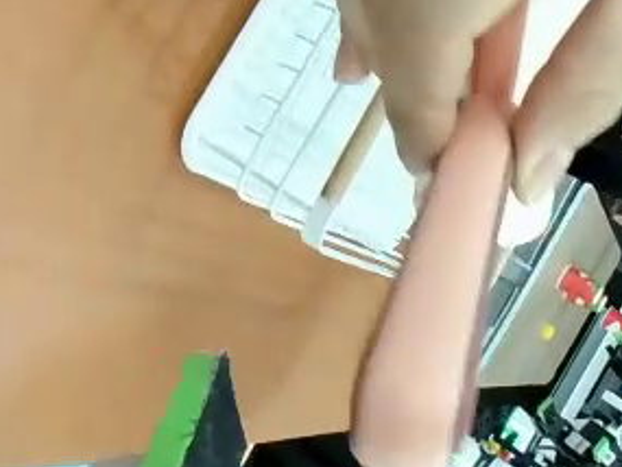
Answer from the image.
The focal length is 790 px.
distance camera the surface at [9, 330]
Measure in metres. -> 0.508
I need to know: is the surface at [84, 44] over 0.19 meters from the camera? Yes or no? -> yes
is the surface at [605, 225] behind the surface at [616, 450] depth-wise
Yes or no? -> yes
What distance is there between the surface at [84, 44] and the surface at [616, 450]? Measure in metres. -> 0.815
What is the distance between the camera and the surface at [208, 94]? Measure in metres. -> 0.541
